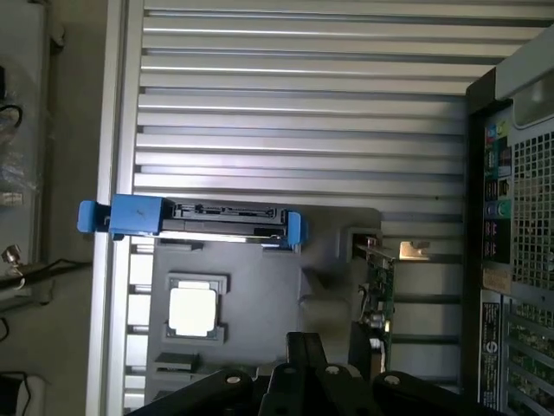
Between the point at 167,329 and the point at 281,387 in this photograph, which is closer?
the point at 281,387

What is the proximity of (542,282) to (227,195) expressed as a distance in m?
0.267

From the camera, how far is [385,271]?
26.0 centimetres

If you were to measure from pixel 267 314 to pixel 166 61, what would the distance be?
273mm

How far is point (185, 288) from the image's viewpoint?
31.7 cm

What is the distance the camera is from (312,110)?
1.124 feet

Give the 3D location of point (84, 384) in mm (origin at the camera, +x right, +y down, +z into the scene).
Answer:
(-680, 610, 1193)

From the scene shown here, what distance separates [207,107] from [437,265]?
0.278 m

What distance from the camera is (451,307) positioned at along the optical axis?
33.2cm

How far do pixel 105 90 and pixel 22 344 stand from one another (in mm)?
1278

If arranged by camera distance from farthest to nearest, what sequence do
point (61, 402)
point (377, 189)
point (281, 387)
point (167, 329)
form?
1. point (61, 402)
2. point (377, 189)
3. point (167, 329)
4. point (281, 387)

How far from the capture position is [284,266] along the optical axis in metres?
0.330

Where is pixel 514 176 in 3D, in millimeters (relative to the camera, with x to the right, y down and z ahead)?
(194, -29, 274)

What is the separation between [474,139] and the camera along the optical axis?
317mm

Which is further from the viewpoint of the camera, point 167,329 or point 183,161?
point 183,161

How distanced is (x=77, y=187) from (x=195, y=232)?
1218 millimetres

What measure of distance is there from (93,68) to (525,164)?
53.73 inches

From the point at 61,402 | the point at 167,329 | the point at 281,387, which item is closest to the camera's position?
the point at 281,387

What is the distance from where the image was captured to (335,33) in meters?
0.343

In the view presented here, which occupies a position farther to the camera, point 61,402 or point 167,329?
point 61,402

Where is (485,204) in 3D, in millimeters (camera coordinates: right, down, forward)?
(193, -7, 312)

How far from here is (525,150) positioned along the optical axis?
0.863ft

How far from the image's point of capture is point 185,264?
330 millimetres
